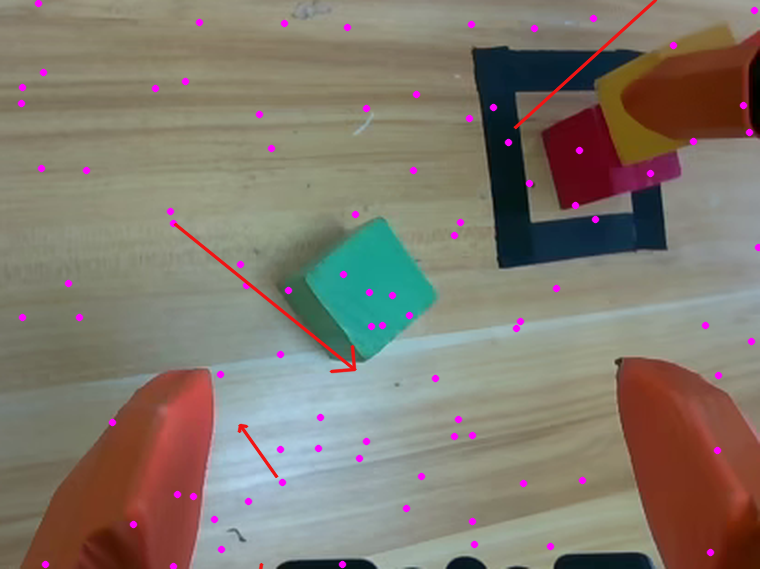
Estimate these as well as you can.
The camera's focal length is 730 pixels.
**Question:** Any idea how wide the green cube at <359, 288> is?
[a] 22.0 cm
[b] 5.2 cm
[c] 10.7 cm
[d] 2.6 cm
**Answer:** b

